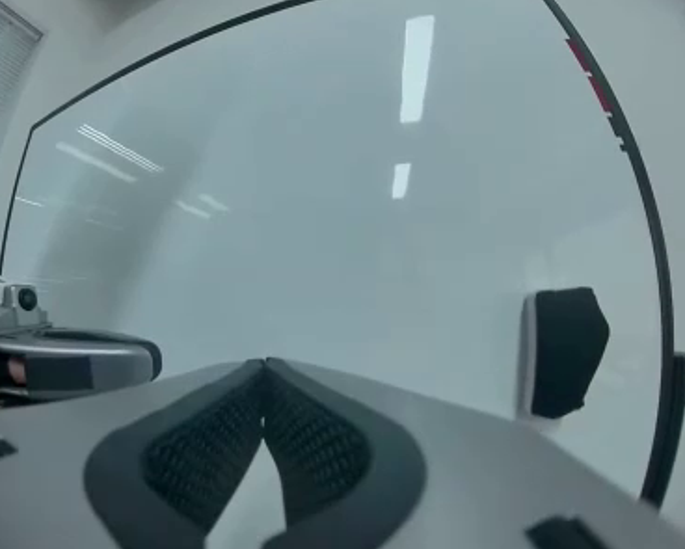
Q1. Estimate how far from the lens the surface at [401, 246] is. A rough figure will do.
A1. 0.29 m

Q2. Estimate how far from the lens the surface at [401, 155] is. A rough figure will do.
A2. 0.30 m

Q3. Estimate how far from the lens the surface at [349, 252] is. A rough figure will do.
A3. 0.30 m

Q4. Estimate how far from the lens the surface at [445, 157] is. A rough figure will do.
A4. 0.29 m

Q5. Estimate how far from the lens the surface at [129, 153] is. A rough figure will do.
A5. 0.34 m

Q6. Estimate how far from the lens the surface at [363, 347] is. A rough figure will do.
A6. 0.29 m

